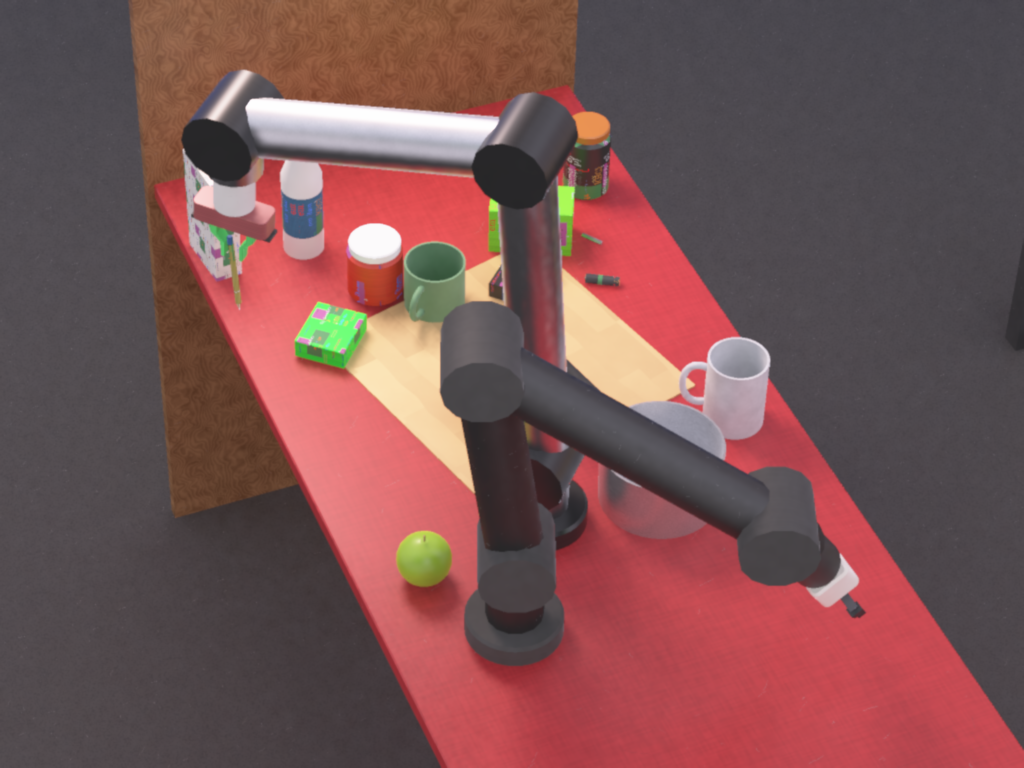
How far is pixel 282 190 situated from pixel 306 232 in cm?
7.5

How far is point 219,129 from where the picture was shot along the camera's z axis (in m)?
3.63

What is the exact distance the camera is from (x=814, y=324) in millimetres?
5315

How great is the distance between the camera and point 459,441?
4.05 metres

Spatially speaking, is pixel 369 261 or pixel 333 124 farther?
pixel 369 261

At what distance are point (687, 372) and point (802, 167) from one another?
167.3 centimetres

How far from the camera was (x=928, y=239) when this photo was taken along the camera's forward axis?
5.49 metres

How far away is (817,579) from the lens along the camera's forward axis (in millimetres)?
3629

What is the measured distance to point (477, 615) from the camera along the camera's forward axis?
12.392ft

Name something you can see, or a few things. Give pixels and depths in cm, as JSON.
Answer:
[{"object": "mug", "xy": [433, 281], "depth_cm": 417.0}, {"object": "pen", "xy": [234, 270], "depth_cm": 385.0}]

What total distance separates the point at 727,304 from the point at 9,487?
1336mm

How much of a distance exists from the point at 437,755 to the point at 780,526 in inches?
21.43

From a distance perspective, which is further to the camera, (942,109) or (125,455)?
(942,109)

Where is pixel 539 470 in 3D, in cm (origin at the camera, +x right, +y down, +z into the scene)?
(3.6, 11.2, 380.8)

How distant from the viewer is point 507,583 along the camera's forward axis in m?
3.67

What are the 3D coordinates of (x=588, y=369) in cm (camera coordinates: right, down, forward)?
(10.8, -2.1, 415.9)

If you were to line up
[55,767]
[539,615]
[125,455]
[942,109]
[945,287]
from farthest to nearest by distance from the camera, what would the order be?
1. [942,109]
2. [945,287]
3. [125,455]
4. [55,767]
5. [539,615]

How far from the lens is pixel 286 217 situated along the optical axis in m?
4.28
